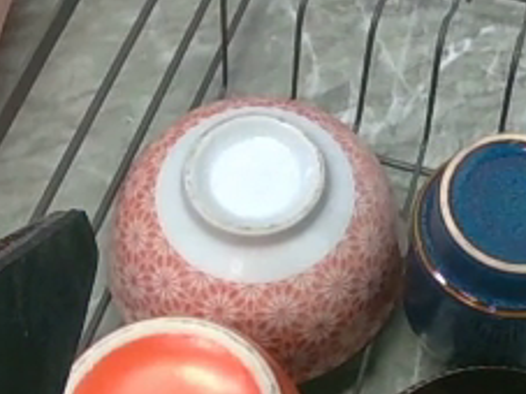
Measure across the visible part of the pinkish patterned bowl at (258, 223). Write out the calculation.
Physical span ~ 10.4 cm
Edge pixels: (128, 180), (398, 277)
Apparent span = sqrt((398 - 128)**2 + (277 - 180)**2) = 287 px
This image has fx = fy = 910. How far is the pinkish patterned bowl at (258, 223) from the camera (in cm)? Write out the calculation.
Distance from the camera = focal length * physical span / apparent span = 910 * 10.4 / 287 = 33.0 cm
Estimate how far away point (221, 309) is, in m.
0.304
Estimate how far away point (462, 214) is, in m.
0.285
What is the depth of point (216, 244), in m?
0.303
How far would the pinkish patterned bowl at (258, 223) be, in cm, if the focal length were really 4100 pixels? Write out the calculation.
Distance from the camera = focal length * physical span / apparent span = 4100 * 10.4 / 287 = 148.6 cm
